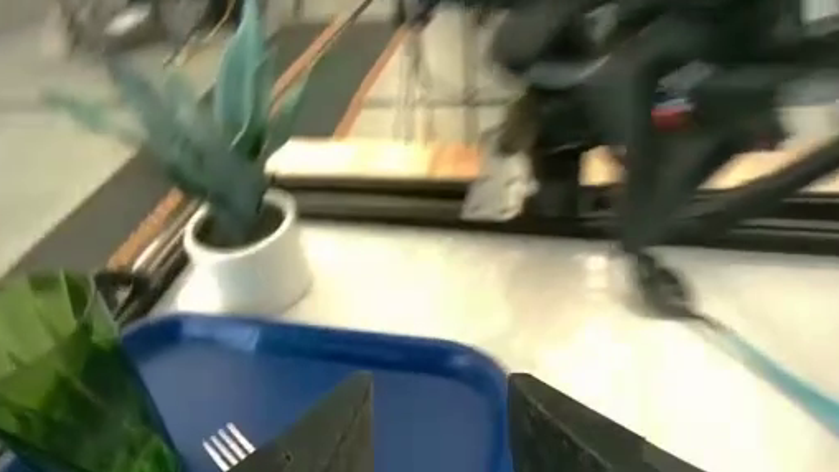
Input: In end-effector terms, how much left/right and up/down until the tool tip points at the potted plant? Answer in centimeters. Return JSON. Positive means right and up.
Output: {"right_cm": -14.5, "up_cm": 3.5}
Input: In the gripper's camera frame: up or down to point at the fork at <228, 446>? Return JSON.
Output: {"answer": "down"}
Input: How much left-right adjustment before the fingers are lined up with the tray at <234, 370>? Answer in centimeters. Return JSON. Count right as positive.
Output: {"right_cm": -13.8}
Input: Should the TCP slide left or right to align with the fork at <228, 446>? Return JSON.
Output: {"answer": "left"}
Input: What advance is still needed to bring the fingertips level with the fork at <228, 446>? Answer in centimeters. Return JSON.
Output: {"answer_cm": 22.4}
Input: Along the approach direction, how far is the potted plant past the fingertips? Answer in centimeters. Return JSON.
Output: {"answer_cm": 31.8}
